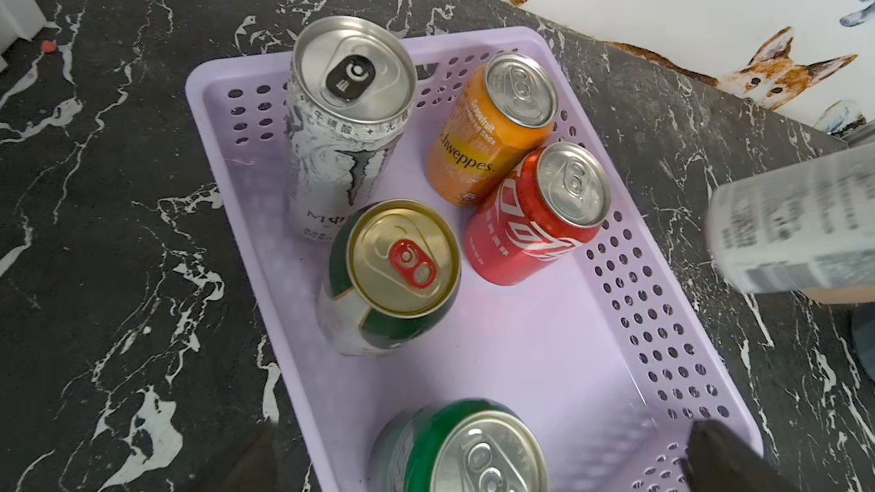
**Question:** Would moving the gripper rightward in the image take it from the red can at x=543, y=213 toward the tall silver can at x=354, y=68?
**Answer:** no

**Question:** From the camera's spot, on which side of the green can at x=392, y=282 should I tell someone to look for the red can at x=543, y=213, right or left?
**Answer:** right

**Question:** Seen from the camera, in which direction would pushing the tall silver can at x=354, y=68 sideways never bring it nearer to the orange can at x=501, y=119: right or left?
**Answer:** left

